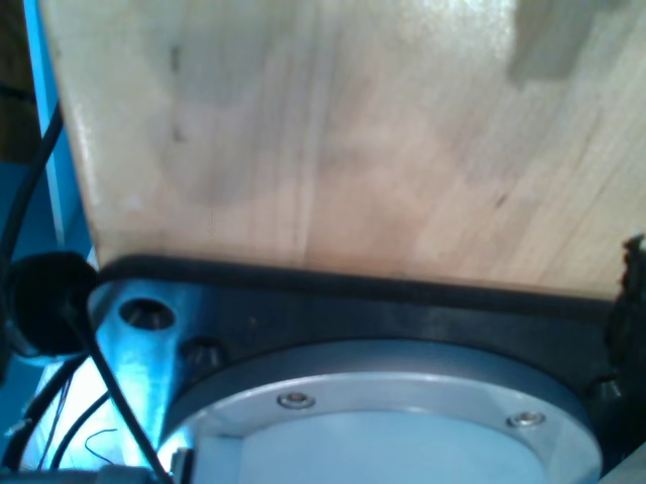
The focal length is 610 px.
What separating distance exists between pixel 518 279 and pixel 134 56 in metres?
0.086

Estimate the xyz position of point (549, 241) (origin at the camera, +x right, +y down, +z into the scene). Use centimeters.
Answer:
(4.5, -0.1, 12.2)

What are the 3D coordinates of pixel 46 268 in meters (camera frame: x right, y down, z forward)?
(-0.062, 0.005, 0.140)

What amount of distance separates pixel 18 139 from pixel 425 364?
4.161 ft

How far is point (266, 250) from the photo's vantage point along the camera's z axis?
12.6cm

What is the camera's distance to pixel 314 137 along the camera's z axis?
0.343ft

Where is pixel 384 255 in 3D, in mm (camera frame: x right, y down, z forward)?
(13, 2, 126)

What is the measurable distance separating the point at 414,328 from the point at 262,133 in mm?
55

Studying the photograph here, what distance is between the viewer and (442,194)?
0.371 feet

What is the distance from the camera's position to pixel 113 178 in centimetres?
11.3

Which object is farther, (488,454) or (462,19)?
(488,454)

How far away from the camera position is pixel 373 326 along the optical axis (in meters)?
0.133

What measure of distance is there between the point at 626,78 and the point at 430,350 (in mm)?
65

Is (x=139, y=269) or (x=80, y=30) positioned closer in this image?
(x=80, y=30)

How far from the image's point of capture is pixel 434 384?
133 mm

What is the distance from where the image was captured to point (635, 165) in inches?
4.21

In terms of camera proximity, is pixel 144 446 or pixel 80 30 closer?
pixel 80 30

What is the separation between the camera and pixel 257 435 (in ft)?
0.474

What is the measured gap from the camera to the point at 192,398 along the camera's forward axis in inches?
5.63

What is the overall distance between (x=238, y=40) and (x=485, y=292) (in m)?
0.074

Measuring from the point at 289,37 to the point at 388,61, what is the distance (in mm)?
15
